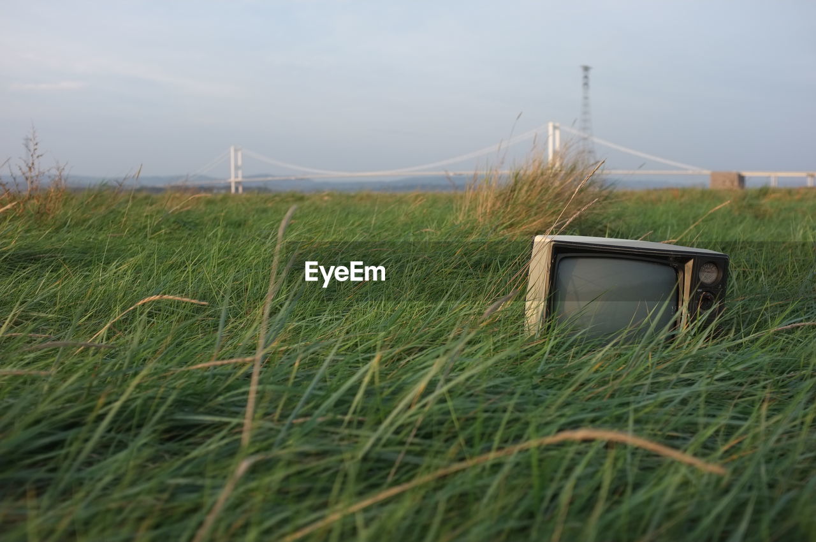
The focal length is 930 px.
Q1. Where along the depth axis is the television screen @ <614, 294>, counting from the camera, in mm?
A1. approximately 2089 mm

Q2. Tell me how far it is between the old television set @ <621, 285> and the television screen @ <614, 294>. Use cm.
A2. approximately 2.5 cm

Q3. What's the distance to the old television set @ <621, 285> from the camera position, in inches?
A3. approximately 82.2 in

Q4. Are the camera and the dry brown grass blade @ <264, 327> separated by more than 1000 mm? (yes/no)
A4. yes

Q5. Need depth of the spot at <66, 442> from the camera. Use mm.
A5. approximately 1380 mm

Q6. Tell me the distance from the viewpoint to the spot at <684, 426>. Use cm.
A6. approximately 155.3 cm

